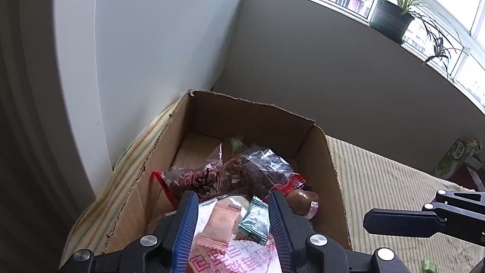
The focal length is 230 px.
Compared to 0.034 metres, is the orange-pink packet wider?
No
hey which is further back, the orange-pink packet or the cardboard box
The cardboard box
Give the depth of the white wall panel relative to the camera. Roughly is fine.
0.22 metres
